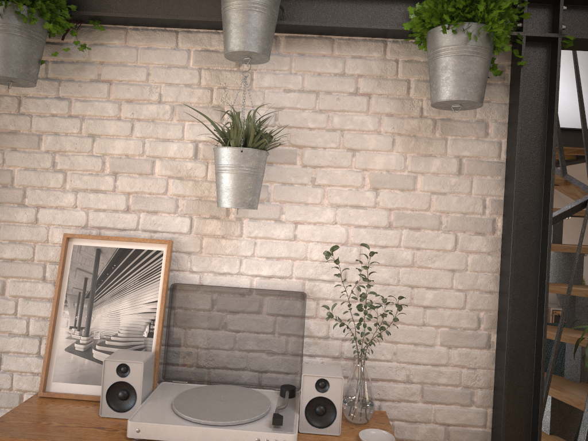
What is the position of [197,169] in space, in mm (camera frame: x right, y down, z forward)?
(-370, -114, 1946)

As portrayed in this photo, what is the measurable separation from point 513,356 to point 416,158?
80cm

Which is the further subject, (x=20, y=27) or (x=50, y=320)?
(x=50, y=320)

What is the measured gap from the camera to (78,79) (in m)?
1.97

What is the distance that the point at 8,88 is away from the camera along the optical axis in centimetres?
181

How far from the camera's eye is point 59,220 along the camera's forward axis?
6.44 feet

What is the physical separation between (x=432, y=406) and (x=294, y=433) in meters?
0.65

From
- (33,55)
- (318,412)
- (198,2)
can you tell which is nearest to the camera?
(318,412)

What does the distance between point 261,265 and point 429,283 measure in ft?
2.07

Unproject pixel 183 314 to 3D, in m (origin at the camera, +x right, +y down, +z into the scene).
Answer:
(-0.42, 0.44, 1.92)

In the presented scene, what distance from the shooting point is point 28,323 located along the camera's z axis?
196 cm

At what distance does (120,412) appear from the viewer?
167 cm

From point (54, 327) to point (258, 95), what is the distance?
114cm

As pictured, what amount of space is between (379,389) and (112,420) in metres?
0.94

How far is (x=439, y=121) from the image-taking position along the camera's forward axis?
6.28ft

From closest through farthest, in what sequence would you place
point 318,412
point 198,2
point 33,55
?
1. point 318,412
2. point 33,55
3. point 198,2

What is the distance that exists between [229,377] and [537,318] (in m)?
1.14

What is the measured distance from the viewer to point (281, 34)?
195 centimetres

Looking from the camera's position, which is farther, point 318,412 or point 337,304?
point 337,304

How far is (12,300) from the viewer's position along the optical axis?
1.96 m

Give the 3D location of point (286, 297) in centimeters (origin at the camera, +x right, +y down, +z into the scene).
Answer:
(-3, 37, 191)

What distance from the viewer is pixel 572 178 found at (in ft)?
12.1
